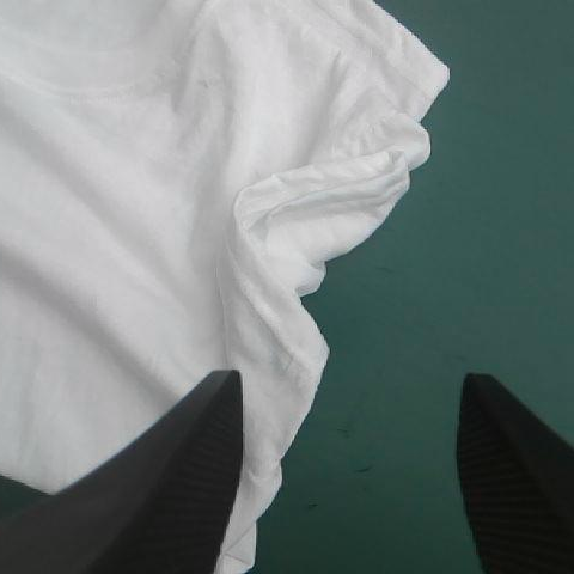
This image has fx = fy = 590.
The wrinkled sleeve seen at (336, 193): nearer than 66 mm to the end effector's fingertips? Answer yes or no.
no
